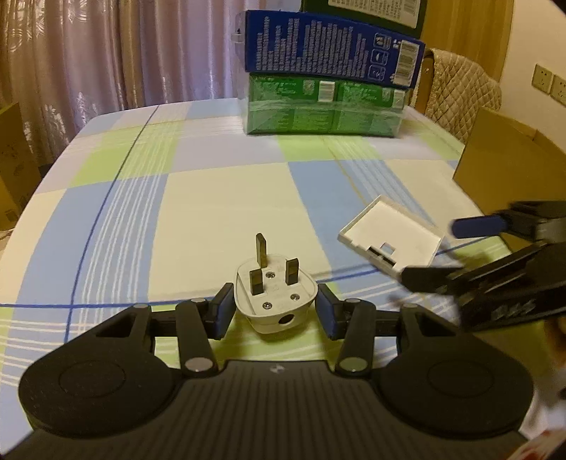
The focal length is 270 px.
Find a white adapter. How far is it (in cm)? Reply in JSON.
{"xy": [274, 293], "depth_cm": 14.3}
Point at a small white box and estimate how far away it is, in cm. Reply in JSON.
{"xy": [393, 238], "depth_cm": 24.1}
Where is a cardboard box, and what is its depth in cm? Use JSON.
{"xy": [274, 42], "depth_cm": 28.1}
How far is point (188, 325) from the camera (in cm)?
8.2
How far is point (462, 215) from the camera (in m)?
0.28
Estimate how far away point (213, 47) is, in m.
1.04
